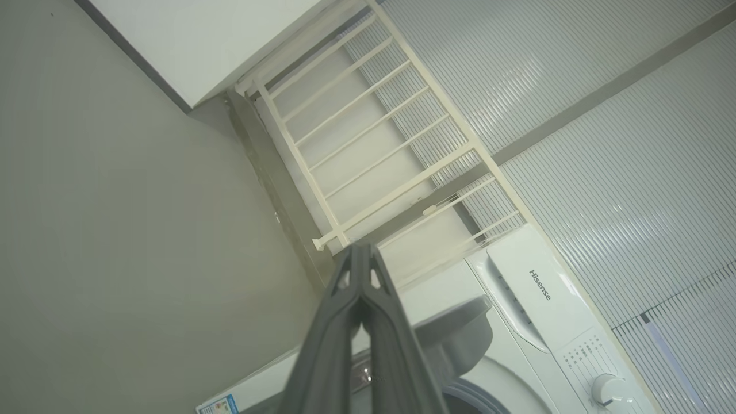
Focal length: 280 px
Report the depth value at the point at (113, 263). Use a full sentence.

The distance from the camera to the point at (113, 263) is 26 inches.

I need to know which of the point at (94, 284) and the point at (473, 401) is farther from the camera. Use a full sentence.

From the camera's viewpoint, the farther of the point at (94, 284) and the point at (473, 401) is the point at (94, 284).

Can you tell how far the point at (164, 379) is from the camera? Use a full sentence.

The depth of the point at (164, 379) is 25 inches.

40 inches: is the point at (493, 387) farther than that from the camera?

no

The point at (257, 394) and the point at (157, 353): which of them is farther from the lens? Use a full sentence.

Of the point at (257, 394) and the point at (157, 353), the more remote from the camera is the point at (157, 353).

